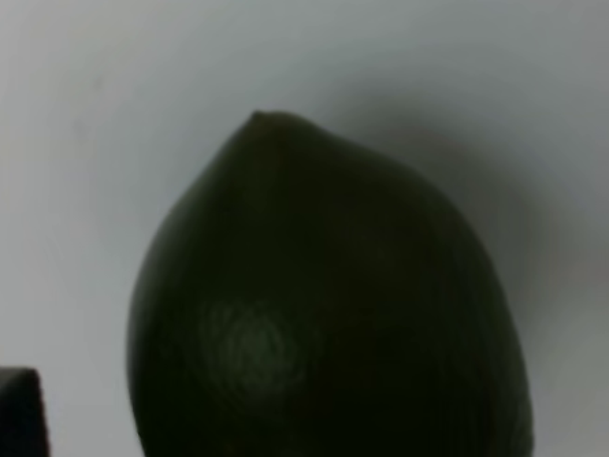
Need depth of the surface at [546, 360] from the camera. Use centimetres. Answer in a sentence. Looking through the camera, the surface at [546, 360] is about 17.8 centimetres away.
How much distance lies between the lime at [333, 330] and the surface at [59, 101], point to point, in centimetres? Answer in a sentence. A string stretched from the lime at [333, 330] to the surface at [59, 101] would measure 8.9 centimetres.
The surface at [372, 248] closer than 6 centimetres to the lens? No.
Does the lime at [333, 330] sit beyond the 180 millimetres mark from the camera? No.
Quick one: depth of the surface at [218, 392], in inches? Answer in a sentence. The estimated depth of the surface at [218, 392] from the camera is 4.2 inches.
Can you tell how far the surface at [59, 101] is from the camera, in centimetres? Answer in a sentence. Seen from the camera, the surface at [59, 101] lies at a depth of 16.6 centimetres.
